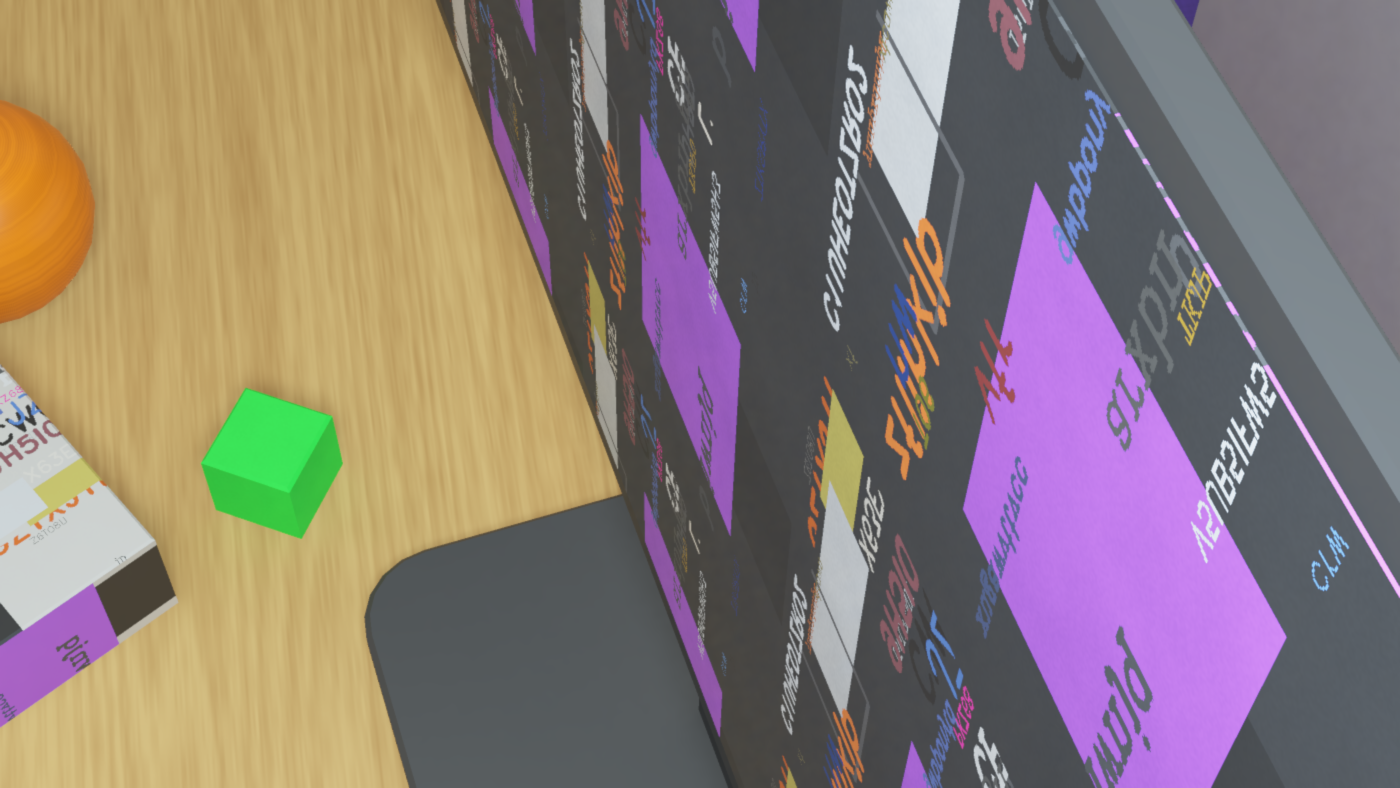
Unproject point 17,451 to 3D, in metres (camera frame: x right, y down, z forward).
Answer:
(-0.213, 0.018, 0.686)

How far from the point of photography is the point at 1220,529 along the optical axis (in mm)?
237

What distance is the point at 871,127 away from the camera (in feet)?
1.043

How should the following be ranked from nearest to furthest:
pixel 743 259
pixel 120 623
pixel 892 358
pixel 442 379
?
pixel 892 358 < pixel 743 259 < pixel 120 623 < pixel 442 379

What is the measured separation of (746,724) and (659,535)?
0.232 ft

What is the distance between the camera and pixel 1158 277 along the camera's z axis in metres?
0.235

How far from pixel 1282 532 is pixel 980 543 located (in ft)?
0.329

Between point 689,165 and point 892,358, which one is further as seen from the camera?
point 689,165

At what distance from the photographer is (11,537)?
669mm

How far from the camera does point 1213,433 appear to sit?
0.232 meters

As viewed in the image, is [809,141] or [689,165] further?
[689,165]

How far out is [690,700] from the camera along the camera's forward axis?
67.6 centimetres

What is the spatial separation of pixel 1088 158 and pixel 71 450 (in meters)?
0.505

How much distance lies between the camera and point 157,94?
0.824 meters

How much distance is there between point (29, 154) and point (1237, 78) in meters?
0.762

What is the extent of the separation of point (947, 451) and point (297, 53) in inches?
22.21

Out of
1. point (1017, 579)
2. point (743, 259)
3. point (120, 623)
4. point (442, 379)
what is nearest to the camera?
point (1017, 579)

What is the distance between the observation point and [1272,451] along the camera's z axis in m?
0.220

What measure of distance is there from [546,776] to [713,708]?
0.096 metres

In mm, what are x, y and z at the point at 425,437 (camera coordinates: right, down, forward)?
(-93, 15, 741)

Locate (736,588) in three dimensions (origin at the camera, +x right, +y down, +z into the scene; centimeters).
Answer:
(0.8, 4.5, 51.0)

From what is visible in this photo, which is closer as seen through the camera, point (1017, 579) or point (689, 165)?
point (1017, 579)

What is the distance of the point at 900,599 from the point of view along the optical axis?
37.2 cm
